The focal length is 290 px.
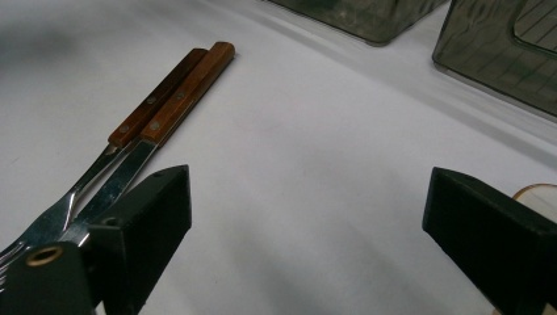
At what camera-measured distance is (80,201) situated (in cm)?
15.4

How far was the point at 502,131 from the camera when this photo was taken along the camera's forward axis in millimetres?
147

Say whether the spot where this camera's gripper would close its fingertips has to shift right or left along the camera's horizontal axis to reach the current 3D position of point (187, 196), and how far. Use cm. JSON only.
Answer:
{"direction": "left", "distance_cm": 3.7}

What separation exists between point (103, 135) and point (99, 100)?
4.2 cm

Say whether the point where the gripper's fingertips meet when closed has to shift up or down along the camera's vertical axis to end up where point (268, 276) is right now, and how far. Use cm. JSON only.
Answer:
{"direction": "down", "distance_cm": 4.4}

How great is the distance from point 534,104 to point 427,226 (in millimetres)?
119

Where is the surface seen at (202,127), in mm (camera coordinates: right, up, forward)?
(-47, 18, 179)

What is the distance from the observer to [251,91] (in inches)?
7.64

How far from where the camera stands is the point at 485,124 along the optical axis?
0.497 feet

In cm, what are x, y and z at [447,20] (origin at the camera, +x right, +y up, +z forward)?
(9.7, 7.9, 16.3)

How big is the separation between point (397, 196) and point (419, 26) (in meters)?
0.149

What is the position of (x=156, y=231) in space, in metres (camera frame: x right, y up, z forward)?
(-0.030, -0.019, 0.071)

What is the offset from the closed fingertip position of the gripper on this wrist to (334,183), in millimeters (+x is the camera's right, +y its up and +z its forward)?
(19, -6, 31)

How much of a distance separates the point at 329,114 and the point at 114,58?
196 mm

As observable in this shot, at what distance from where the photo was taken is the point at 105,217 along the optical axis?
62 mm

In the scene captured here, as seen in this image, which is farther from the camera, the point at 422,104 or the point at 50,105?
the point at 50,105

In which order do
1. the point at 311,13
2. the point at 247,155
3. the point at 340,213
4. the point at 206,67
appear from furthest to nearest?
the point at 311,13, the point at 206,67, the point at 247,155, the point at 340,213

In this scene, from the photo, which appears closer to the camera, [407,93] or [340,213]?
[340,213]

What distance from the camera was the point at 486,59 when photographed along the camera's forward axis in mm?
157

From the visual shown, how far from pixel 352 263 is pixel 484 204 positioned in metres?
0.062

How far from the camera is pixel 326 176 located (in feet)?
0.478

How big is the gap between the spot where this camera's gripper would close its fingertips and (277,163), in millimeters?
44

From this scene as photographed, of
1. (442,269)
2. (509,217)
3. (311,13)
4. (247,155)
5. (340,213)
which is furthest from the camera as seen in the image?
(311,13)

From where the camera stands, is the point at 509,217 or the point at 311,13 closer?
the point at 509,217

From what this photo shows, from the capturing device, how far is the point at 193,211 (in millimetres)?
144

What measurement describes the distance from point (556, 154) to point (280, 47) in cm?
17.6

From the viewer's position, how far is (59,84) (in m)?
0.232
